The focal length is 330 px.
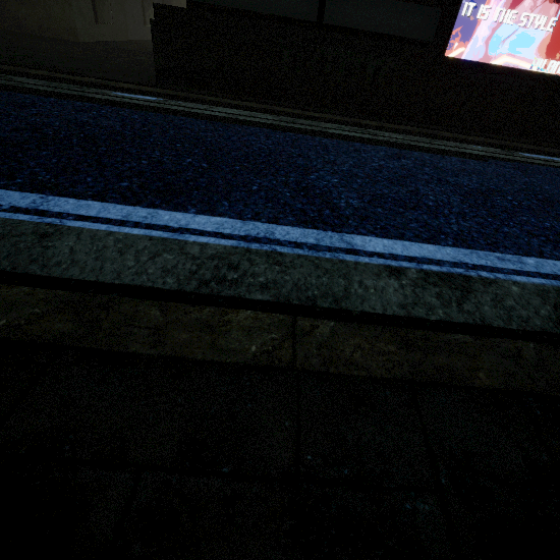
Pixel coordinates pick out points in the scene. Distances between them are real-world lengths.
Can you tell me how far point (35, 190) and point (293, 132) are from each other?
9.37 feet

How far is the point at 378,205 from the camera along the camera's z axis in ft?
8.23

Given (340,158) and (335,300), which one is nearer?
(335,300)

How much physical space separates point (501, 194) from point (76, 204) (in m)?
3.53

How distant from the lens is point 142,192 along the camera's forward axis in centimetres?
223

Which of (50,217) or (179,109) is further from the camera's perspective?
(179,109)

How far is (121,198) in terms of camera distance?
2.14m

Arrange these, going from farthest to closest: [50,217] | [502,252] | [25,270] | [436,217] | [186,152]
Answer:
1. [186,152]
2. [436,217]
3. [502,252]
4. [50,217]
5. [25,270]

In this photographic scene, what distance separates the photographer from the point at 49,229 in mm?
1765

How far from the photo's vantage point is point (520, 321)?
62.6 inches

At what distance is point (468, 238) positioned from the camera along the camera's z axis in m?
2.21

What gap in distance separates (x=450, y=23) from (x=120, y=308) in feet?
19.1

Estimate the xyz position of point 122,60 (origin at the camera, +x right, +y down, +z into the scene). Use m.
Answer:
(-3.24, -4.55, 6.97)

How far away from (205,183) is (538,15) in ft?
18.3

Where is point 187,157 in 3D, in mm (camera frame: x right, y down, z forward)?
(-793, -1065, 2882)

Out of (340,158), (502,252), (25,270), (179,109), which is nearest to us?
(25,270)

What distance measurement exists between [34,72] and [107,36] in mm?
6790

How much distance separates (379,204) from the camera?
252 cm

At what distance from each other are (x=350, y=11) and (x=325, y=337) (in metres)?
5.66

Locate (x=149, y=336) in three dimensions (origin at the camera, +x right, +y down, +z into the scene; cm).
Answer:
(-48, 21, 123)

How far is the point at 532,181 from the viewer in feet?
11.6

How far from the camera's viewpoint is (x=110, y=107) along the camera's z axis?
12.9 ft
